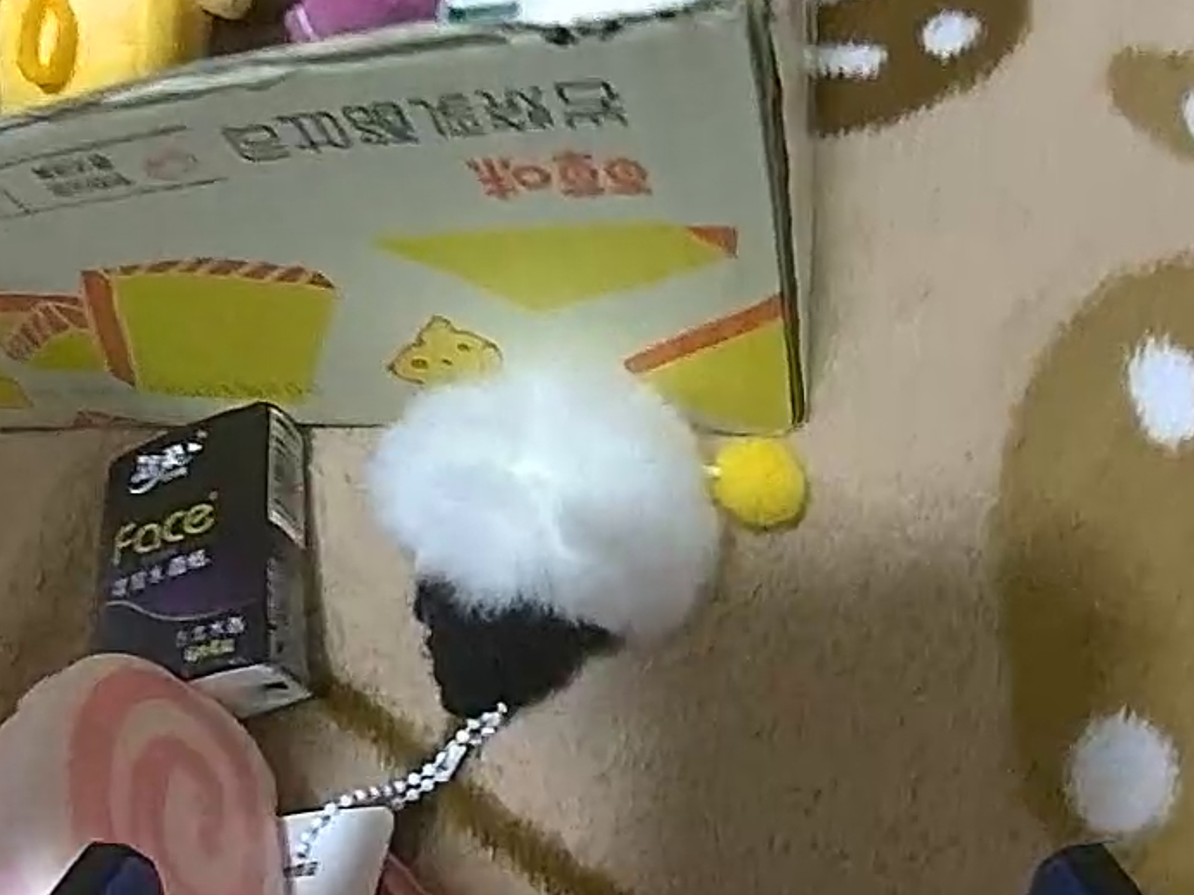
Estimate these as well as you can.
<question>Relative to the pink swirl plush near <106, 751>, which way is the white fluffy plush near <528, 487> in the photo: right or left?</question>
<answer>Right</answer>
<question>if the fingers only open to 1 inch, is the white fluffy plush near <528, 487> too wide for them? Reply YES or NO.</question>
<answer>YES</answer>
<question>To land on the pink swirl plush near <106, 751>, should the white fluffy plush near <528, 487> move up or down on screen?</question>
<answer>Down</answer>
